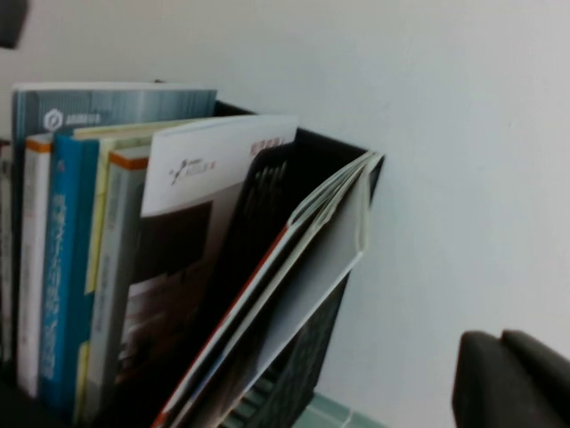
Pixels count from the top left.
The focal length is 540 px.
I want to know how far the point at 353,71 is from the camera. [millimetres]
492 millimetres.
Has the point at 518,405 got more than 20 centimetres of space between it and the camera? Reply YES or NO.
NO.
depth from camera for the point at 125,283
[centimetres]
37.0 centimetres.
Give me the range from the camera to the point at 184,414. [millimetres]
379 millimetres.
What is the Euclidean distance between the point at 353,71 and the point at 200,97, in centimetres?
14.3 centimetres.
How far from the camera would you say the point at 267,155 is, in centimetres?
46.1 centimetres.
